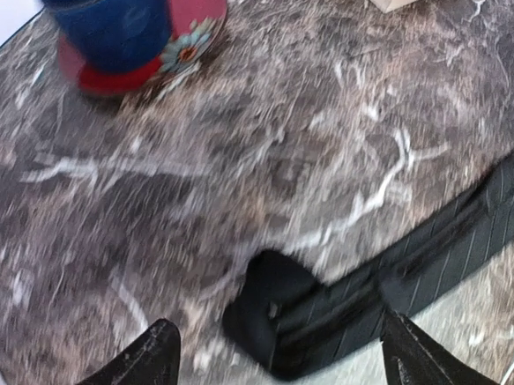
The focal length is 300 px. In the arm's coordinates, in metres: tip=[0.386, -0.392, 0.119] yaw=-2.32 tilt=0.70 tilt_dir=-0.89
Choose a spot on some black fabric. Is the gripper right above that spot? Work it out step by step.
Black fabric: at (296, 323)
Spot straight below the gripper: (264, 297)
Offset right in the image ≈ 0.021 m
Offset up in the image ≈ -0.020 m
Image right, in the arm's axes = (cos(yaw), sin(yaw)) = (cos(-2.32), sin(-2.32)) = (-0.681, -0.732)
Image up, in the arm's axes = (-sin(yaw), cos(yaw)) = (0.732, -0.681)
Move = offset right × image right + offset up × image up = 0.021 × (-0.681, -0.732) + (-0.020) × (0.732, -0.681) = (-0.029, -0.002) m
Goal = tip + move = (0.386, -0.392) + (-0.029, -0.002) = (0.357, -0.394) m
Distance to move = √((-0.029)² + (-0.002)²) = 0.029 m
Lined up (within 0.02 m)? 0.029 ≥ 0.02, so no
